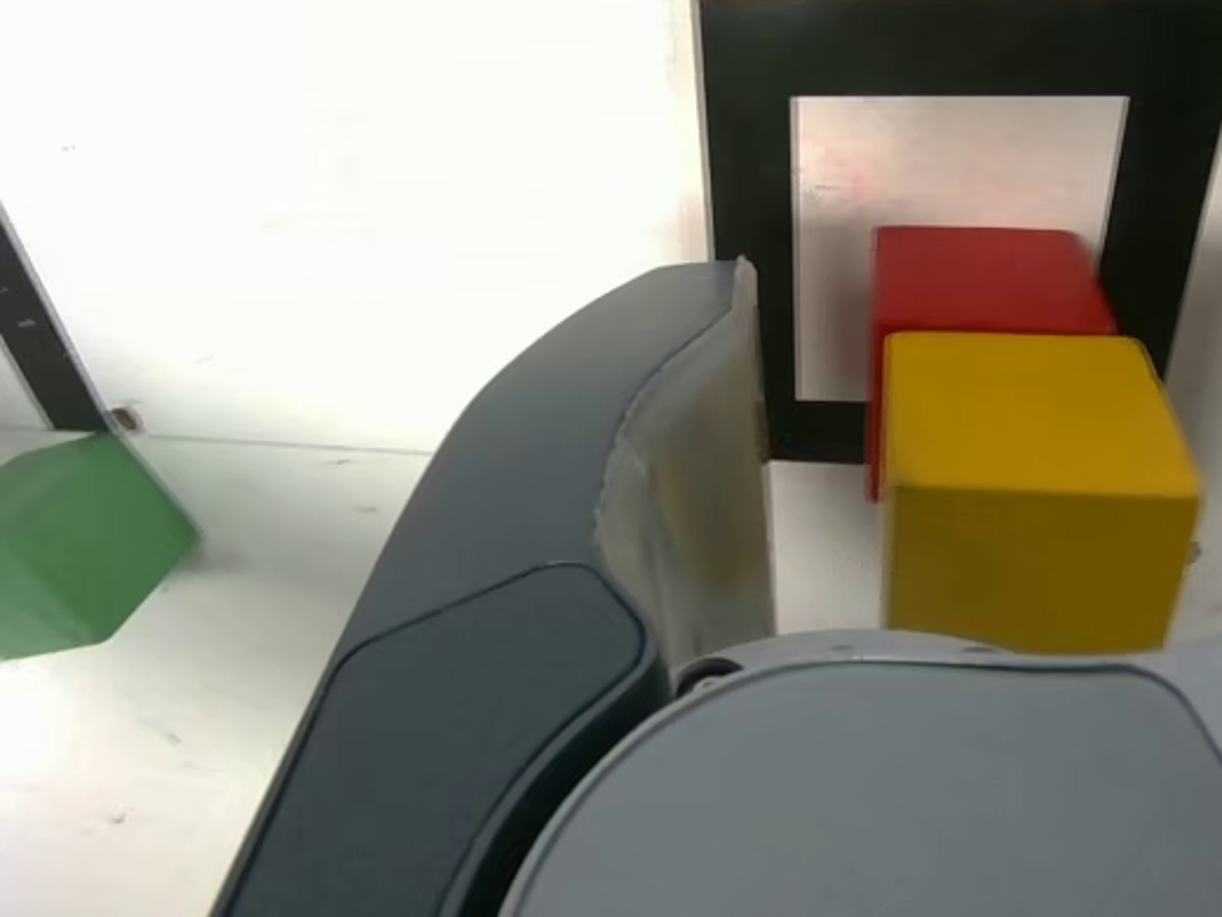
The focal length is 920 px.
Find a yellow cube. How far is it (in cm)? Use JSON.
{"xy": [998, 430], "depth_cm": 12.3}
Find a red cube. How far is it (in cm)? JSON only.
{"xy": [993, 282], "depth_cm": 16.2}
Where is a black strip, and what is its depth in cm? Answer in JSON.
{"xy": [1155, 48], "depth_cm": 16.2}
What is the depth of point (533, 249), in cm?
20.1
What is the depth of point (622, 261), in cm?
19.9
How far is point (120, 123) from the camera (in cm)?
19.8
